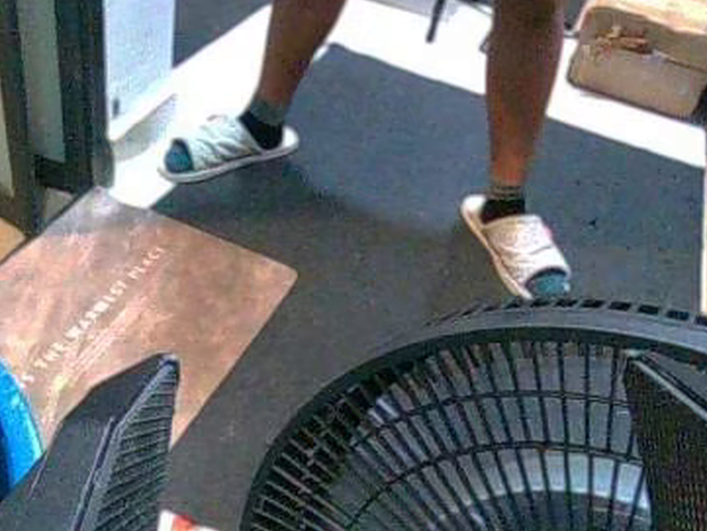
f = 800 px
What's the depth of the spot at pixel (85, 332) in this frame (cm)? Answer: 105.2 cm
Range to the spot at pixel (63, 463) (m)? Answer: 0.083 m
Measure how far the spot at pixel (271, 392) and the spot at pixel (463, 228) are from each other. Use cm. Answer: 50.6 cm
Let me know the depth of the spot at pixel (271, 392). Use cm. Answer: 104.2 cm
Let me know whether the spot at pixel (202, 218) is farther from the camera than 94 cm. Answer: yes
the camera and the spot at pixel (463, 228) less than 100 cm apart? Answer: no
